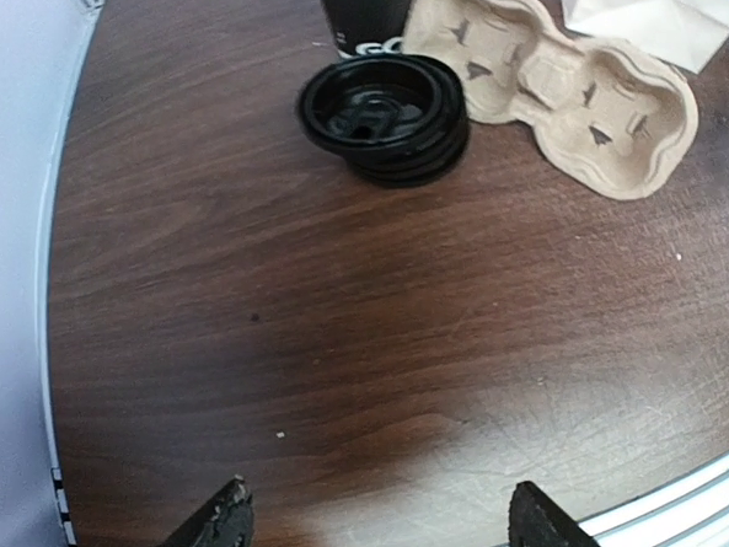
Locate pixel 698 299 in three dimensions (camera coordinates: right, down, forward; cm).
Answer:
(24.9, 1.6, 23.9)

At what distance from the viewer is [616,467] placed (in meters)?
0.22

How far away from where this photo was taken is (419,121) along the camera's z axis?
23.2cm

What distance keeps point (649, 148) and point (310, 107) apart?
0.757 ft

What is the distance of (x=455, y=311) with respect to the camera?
25.5cm

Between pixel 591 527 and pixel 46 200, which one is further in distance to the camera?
pixel 46 200

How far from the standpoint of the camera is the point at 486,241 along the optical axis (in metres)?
0.27

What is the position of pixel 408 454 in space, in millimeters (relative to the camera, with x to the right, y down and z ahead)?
(27, 110, 234)

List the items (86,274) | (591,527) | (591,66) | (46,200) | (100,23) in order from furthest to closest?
(100,23)
(46,200)
(86,274)
(591,66)
(591,527)

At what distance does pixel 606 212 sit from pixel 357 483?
0.25 m

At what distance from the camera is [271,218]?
0.28m

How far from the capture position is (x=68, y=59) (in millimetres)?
381

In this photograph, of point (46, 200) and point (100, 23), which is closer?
point (46, 200)

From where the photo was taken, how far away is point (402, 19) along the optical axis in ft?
0.87

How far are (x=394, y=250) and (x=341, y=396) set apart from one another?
100mm

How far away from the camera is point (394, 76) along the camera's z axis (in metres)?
0.25

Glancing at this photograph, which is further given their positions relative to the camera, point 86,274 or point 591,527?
point 86,274

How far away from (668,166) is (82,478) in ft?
1.60

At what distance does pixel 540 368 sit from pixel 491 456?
6.4 cm

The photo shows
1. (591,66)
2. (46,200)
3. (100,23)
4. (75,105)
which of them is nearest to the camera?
(591,66)

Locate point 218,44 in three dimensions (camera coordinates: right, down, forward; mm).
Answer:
(-143, -222, 345)

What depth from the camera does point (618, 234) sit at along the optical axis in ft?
0.85

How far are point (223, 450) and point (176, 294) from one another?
114 mm
